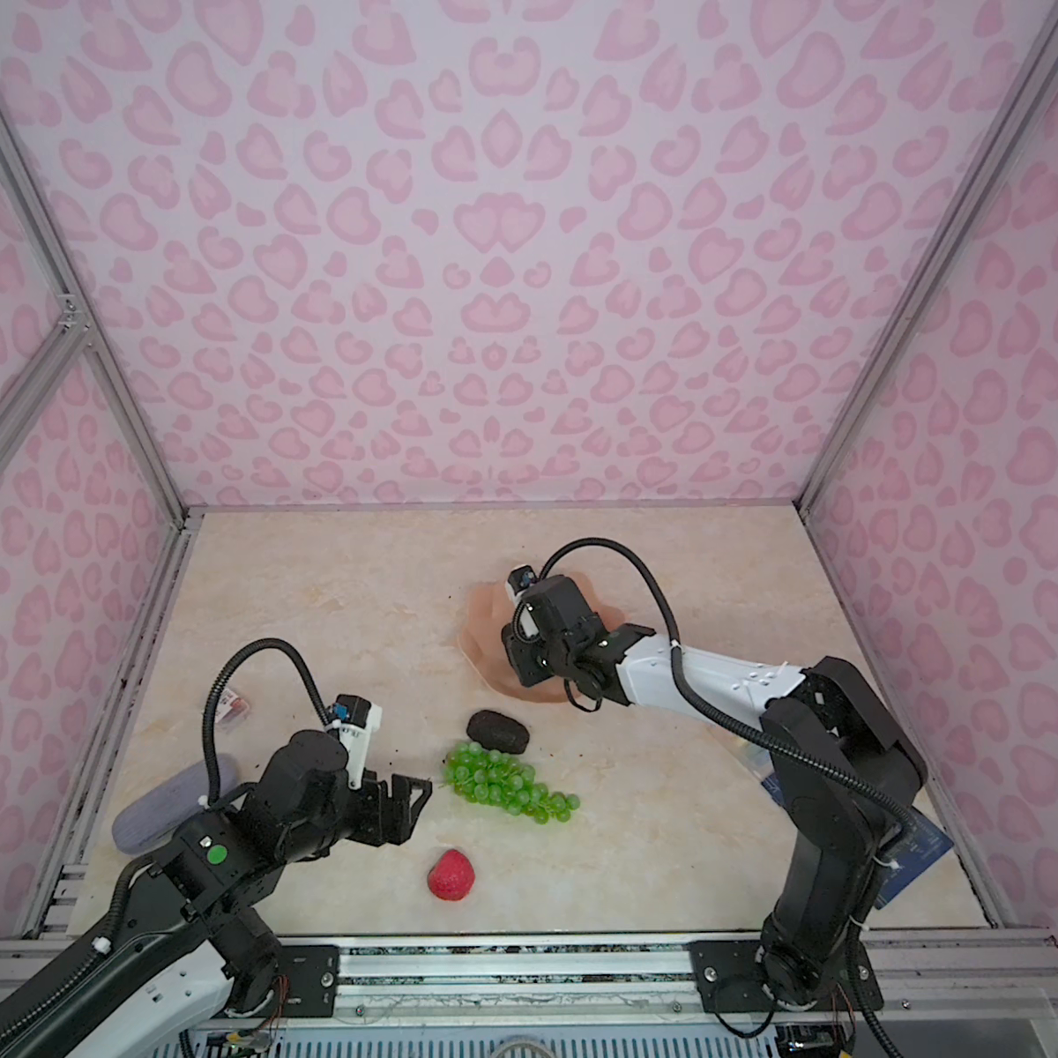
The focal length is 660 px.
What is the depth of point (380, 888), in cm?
81.8
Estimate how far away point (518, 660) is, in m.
0.849
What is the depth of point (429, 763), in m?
0.920
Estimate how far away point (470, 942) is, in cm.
78.3
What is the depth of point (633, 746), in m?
0.935
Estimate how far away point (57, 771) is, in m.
0.936
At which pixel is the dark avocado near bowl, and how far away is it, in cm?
(489, 728), 90.6 cm
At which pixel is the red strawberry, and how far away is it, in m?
(451, 875), 0.777 m
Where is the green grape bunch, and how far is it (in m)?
(491, 777), 0.856 m
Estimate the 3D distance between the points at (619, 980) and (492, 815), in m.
0.232
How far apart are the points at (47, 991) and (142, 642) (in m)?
0.699
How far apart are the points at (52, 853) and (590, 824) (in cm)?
72.4
